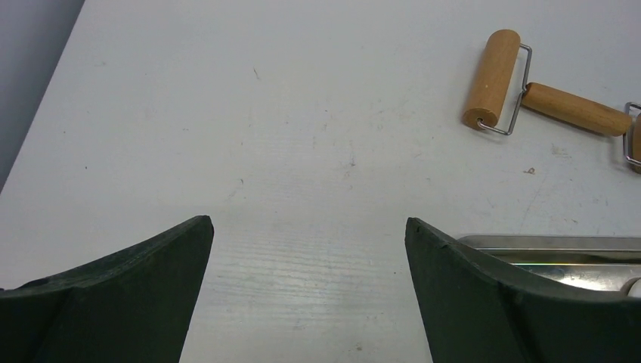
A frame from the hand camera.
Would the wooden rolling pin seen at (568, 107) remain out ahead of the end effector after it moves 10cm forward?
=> Yes
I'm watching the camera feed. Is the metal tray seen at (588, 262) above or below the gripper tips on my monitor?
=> Below
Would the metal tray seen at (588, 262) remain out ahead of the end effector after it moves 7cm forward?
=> No
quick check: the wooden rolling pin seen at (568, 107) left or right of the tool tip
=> right
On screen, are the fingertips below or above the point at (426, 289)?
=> Above
